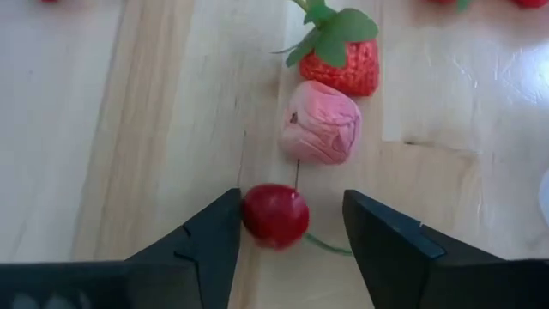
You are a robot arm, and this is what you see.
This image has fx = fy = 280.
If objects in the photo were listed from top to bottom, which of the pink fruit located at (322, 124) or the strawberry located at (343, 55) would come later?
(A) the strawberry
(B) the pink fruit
(B) the pink fruit
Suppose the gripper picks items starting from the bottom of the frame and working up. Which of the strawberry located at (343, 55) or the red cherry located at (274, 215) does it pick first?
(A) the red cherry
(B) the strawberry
(A) the red cherry
